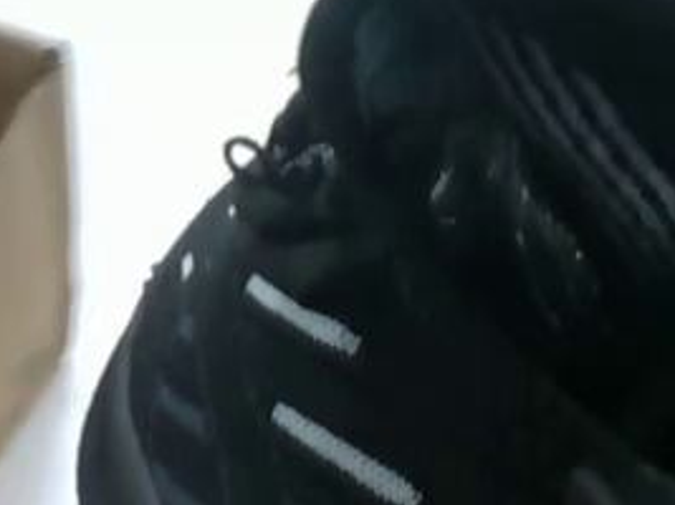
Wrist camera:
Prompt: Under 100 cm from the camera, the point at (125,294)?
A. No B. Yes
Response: B. Yes

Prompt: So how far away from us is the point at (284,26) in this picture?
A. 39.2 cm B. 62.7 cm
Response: B. 62.7 cm

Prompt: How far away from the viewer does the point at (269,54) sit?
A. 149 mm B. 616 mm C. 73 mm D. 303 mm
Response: B. 616 mm

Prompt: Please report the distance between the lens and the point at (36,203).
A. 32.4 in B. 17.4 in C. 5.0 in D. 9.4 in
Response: B. 17.4 in

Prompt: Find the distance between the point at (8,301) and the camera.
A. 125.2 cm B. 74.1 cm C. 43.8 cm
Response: C. 43.8 cm

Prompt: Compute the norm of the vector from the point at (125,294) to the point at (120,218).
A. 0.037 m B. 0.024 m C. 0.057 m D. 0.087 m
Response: A. 0.037 m

